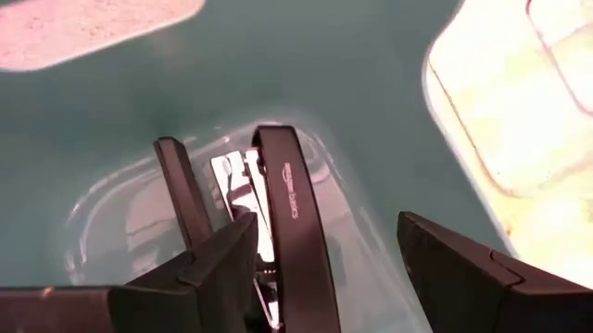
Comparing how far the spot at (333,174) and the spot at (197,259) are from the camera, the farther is the spot at (333,174).
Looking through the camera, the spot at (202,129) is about 16.9 centimeters away.
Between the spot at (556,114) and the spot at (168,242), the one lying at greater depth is the spot at (556,114).
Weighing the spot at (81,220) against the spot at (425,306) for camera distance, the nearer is the spot at (425,306).
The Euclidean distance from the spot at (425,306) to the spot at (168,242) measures 12.9 centimeters.
